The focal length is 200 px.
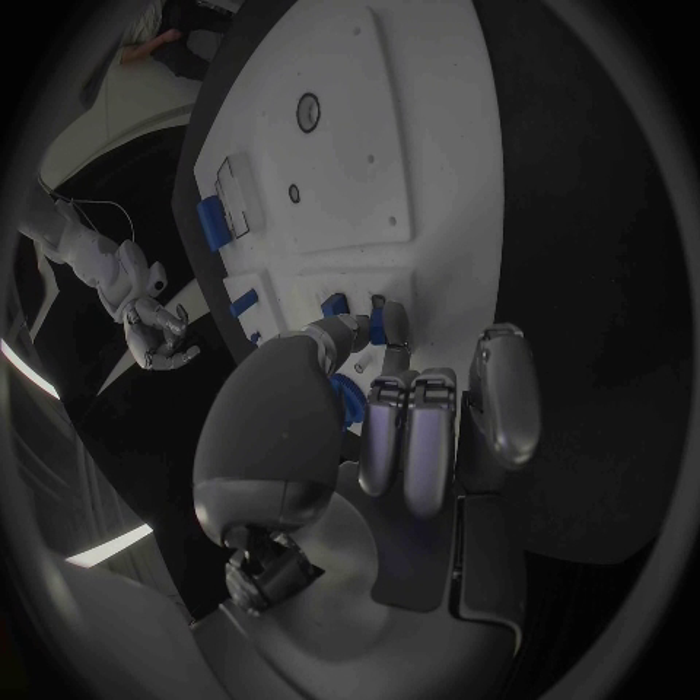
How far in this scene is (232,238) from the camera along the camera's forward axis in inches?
9.37

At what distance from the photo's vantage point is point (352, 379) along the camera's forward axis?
0.229 m

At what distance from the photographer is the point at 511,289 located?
3.51 inches

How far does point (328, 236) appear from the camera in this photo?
135 millimetres

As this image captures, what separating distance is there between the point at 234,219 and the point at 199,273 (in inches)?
17.39

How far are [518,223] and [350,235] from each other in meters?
0.100

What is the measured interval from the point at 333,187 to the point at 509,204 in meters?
0.103

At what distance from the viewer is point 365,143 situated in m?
0.086

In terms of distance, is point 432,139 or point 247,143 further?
point 247,143

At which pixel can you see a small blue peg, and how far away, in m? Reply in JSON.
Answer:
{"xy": [376, 333], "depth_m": 0.133}

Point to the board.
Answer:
[423, 131]

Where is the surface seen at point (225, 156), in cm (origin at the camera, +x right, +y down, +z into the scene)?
(-15.2, -18.5, 16.3)

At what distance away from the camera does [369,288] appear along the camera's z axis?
0.137 metres

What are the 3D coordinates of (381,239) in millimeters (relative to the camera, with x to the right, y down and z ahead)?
(17, -54, 113)

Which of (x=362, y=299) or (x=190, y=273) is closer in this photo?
(x=362, y=299)

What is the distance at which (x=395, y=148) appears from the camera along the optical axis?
8.0 centimetres

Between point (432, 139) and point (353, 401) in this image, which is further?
point (353, 401)

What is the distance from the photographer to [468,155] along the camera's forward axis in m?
0.068

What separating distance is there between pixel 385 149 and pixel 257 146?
13.4cm
